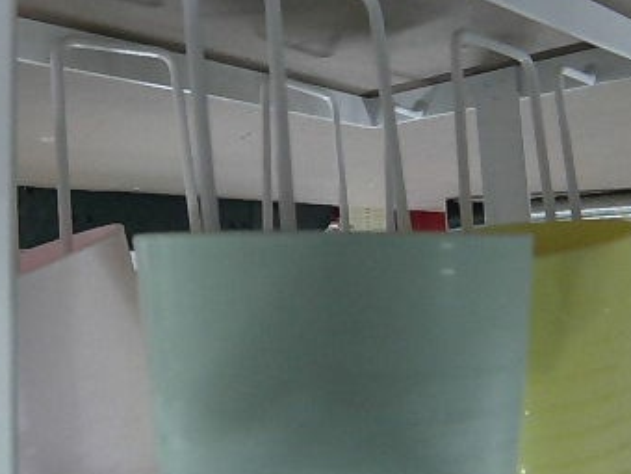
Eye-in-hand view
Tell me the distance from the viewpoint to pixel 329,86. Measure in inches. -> ~14.7in.
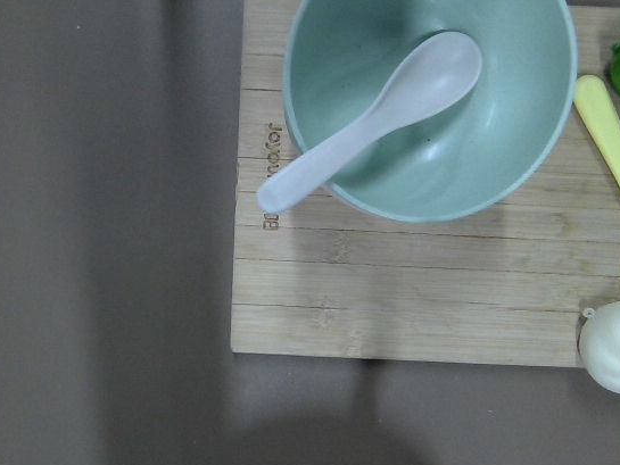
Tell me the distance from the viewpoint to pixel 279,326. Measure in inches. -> ~13.9in.
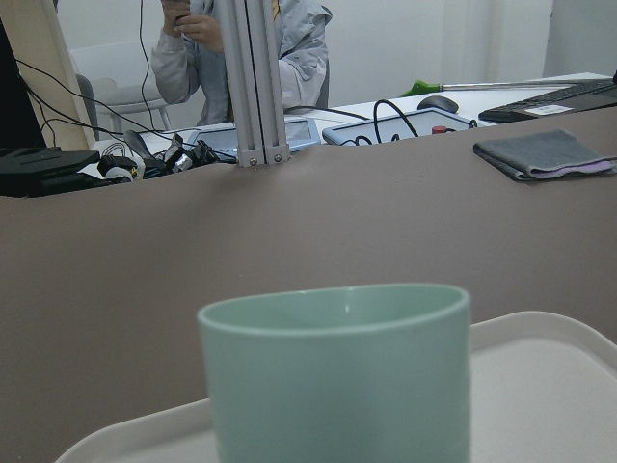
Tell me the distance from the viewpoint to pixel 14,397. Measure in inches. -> ~10.7in.
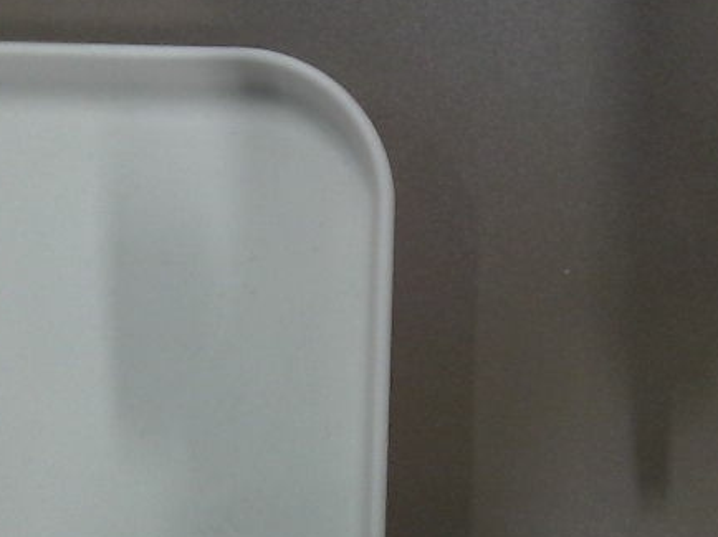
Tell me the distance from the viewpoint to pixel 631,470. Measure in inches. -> ~7.1in.
